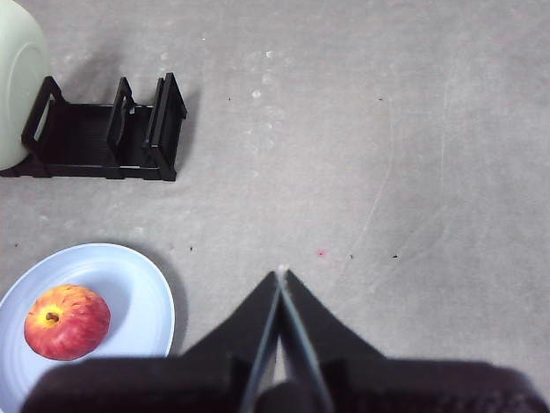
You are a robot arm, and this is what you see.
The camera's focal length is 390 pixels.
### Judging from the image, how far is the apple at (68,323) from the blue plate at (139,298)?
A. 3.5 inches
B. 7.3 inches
A. 3.5 inches

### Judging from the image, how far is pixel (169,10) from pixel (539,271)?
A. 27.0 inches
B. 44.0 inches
A. 27.0 inches

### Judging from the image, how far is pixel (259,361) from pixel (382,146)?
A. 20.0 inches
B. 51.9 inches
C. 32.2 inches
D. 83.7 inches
A. 20.0 inches

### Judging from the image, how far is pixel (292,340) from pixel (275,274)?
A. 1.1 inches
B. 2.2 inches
A. 1.1 inches

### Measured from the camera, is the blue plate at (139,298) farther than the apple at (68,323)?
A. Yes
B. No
A. Yes

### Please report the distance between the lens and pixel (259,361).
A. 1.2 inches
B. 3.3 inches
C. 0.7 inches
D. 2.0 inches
B. 3.3 inches

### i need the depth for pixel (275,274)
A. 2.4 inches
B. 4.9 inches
B. 4.9 inches

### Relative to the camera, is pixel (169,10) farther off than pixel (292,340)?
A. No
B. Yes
B. Yes

